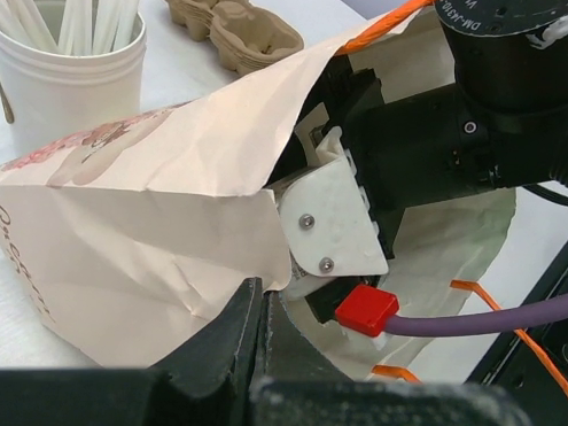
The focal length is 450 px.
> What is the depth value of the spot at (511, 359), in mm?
It's roughly 433 mm from the lens.
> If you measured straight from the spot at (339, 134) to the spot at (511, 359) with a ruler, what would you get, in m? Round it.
approx 0.35 m
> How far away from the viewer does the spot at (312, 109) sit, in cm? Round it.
Its depth is about 21 cm.
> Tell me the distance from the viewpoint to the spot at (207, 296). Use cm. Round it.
Roughly 17 cm.
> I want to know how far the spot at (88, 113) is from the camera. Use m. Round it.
It's about 0.36 m away.
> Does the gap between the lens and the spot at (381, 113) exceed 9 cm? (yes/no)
Yes
